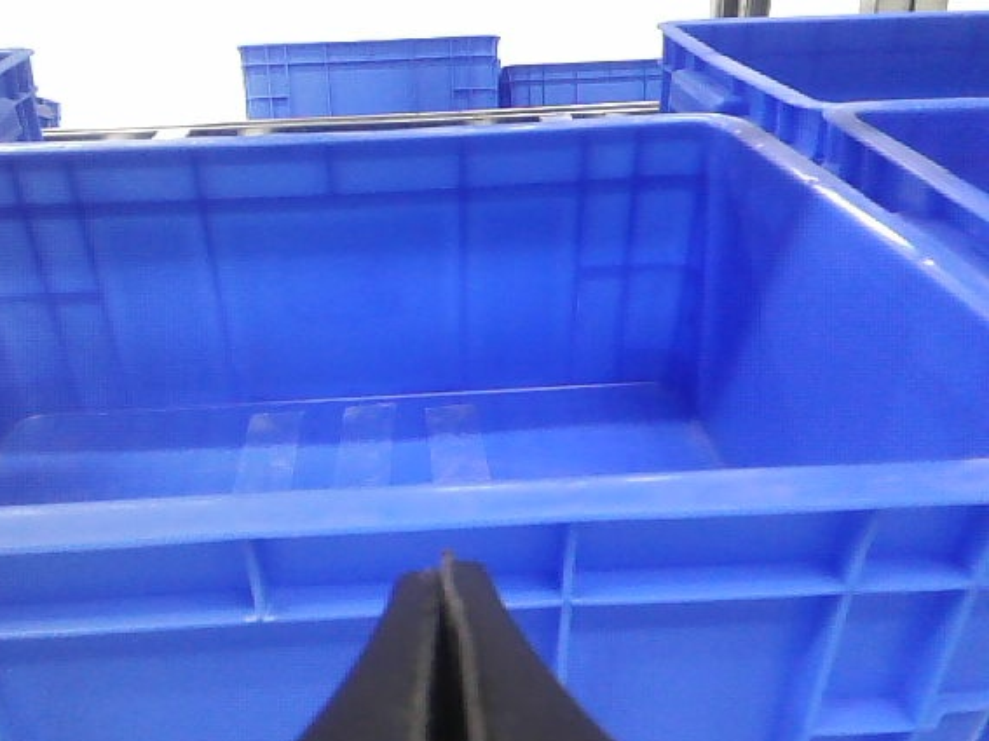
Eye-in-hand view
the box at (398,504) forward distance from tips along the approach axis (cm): 6.0
